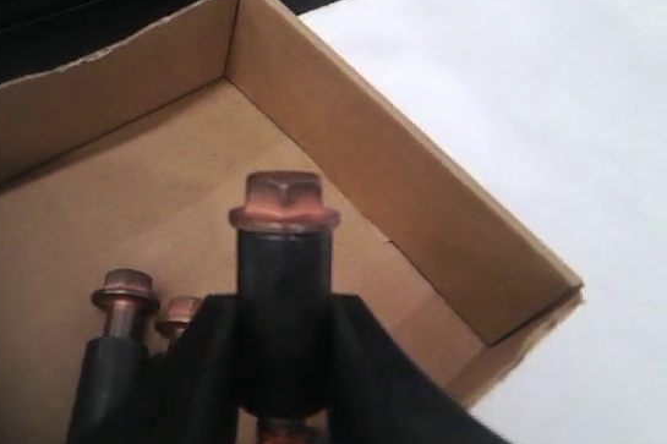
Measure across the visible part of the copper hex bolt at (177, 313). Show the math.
Actual span ≈ 1.4 cm
Opposite edges: (164, 335), (189, 296)
Span in the image = √((189 - 164)² + (335 - 296)²) = 46 px
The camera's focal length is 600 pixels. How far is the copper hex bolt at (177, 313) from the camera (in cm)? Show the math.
Depth = focal length × actual span / span in the image = 600 × 1.4 / 46 = 18.3 cm
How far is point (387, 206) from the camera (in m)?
0.210
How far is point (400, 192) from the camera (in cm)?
20.1
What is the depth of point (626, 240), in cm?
24.3
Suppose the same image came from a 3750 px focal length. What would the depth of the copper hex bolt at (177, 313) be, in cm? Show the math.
Depth = focal length × actual span / span in the image = 3750 × 1.4 / 46 = 114.1 cm
